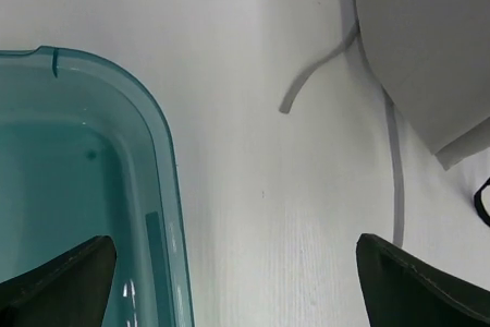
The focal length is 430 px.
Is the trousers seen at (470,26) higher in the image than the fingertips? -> yes
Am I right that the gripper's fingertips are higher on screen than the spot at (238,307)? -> yes
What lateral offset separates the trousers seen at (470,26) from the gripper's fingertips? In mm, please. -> right: 177 millimeters
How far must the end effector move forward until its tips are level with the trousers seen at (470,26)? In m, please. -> 0.217 meters
